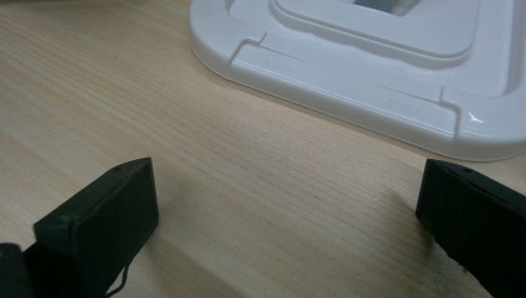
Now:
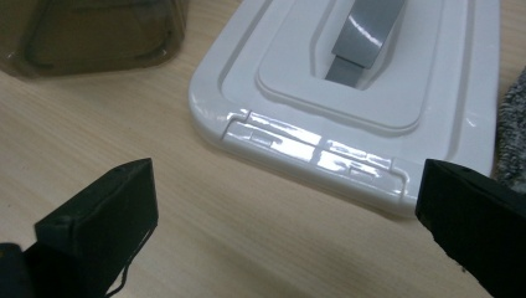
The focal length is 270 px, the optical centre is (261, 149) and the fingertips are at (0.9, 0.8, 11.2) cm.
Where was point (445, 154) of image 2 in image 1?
[504, 88]
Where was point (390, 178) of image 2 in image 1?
[439, 110]
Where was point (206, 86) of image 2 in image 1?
[211, 6]
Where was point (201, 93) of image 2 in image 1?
[204, 13]
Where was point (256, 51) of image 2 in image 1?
out of view
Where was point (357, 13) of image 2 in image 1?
out of view
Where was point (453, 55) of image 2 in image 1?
out of view
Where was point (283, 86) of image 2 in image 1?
[305, 10]
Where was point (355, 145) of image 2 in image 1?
[394, 76]
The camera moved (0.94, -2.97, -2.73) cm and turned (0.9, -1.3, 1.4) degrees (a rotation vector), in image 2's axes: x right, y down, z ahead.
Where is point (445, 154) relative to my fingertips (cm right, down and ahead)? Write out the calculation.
Same point in image 1: (504, 88)
Lens distortion: small
Without the rotation = (504, 88) rotated by (-0.9, 1.3, -1.4) degrees = (513, 85)
Shift in y = 85 - 154 = -69 px
Pixels from centre = 85 - 149 = -64 px
Depth = (focal length × move down - pixels from centre × move ahead) / shift = (270 × (-2.97) - (-64) × (-2.73)) / (-69) = (-801.9 - 174.72) / (-69) = -976.62 / (-69) = 14.2 cm
Right of the camera = (x - centre x) × depth / focal length = (445 - 261) × 14.2 / 270 = 9.7 cm
Down from the camera = (y - centre y) × depth / focal length = (154 - 149) × 14.2 / 270 = 0.3 cm
Offset = (right, down, depth) - fingertips = (9.7, 0.3, 14.2) - (0.9, 0.8, 11.2) = (8.8, -0.5, 3.0) cm
Between the fingers? no
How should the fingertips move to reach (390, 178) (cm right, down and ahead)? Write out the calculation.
Same point in image 1: (439, 110)
Lens distortion: small
Without the rotation = (439, 110) rotated by (-0.9, 1.3, -1.4) degrees = (447, 109)
Shift in y = 109 - 178 = -69 px
Pixels from centre = 109 - 149 = -40 px
Depth = (focal length × move down - pixels from centre × move ahead) / shift = (270 × (-2.97) - (-40) × (-2.73)) / (-69) = (-801.9 - 109.2) / (-69) = -911.1 / (-69) = 13.2 cm
Right of the camera = (x - centre x) × depth / focal length = (390 - 261) × 13.2 / 270 = 6.3 cm
Down from the camera = (y - centre y) × depth / focal length = (178 - 149) × 13.2 / 270 = 1.4 cm
Offset = (right, down, depth) - fingertips = (6.3, 1.4, 13.2) - (0.9, 0.8, 11.2) = (5.4, 0.6, 2.0) cm
Between the fingers? no
